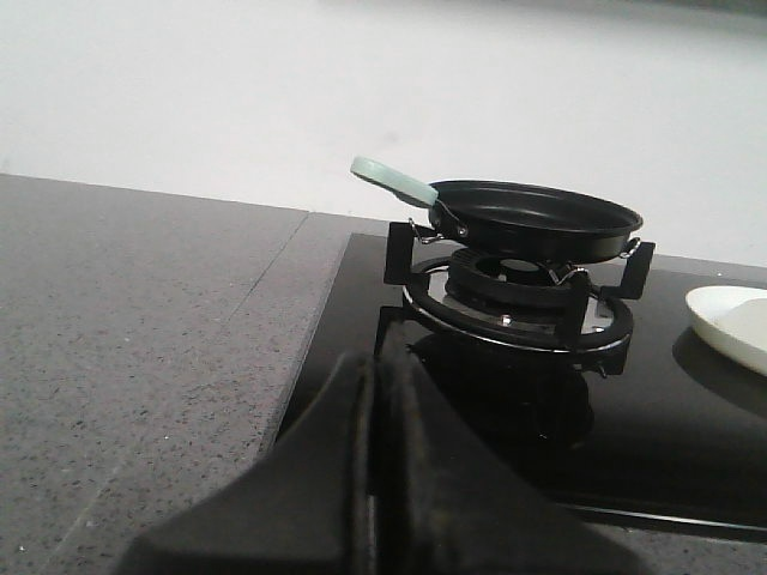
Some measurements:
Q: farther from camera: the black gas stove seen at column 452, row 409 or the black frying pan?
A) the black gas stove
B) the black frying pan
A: B) the black frying pan
